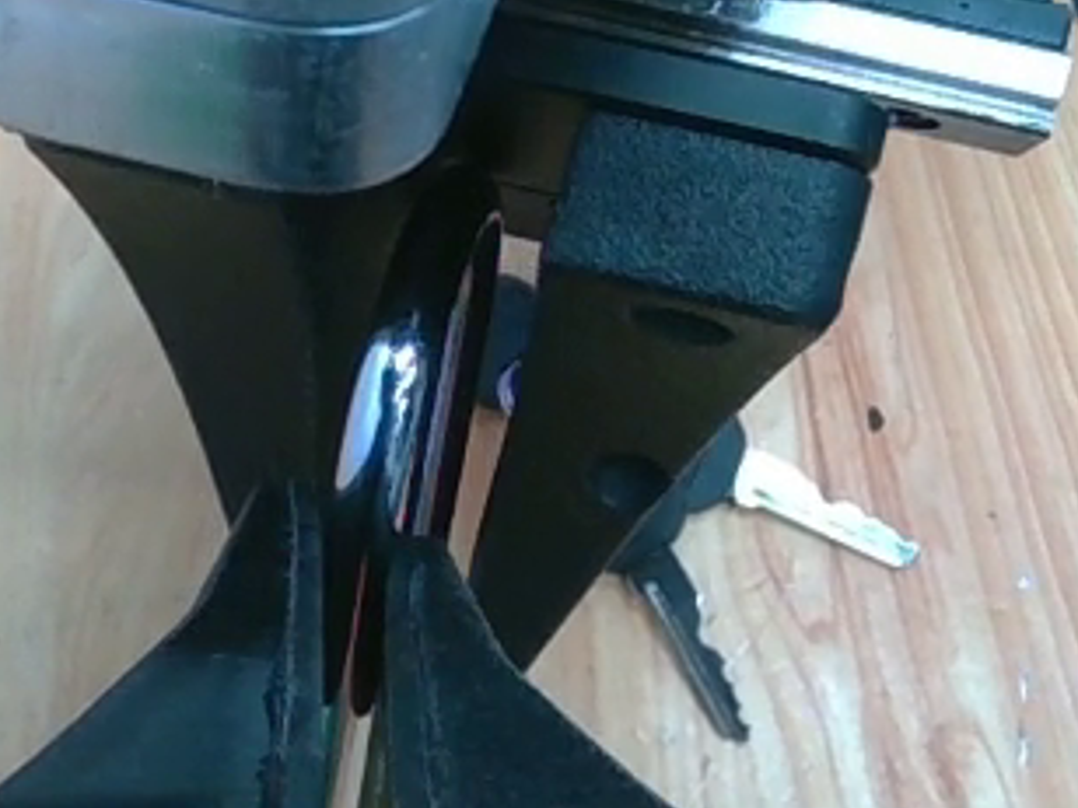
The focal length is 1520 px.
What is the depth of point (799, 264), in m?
0.107
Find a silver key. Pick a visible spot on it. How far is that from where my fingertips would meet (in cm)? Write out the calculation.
Where the fingertips would meet: pixel (373, 558), depth ≈ 14.9 cm
Silver key: pixel (782, 491), depth ≈ 24.7 cm
Forward = object depth − fingertip depth = 24.7 − 14.9 = 9.8 cm
Right of the fingertips ≈ 6.6 cm
Down from the fingertips ≈ 0.1 cm
Distance = √(forward² + right² + down²) = √(9.8² + 6.6² + 0.1²) = 11.8 cm
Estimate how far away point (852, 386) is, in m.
0.258
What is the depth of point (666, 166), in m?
0.109
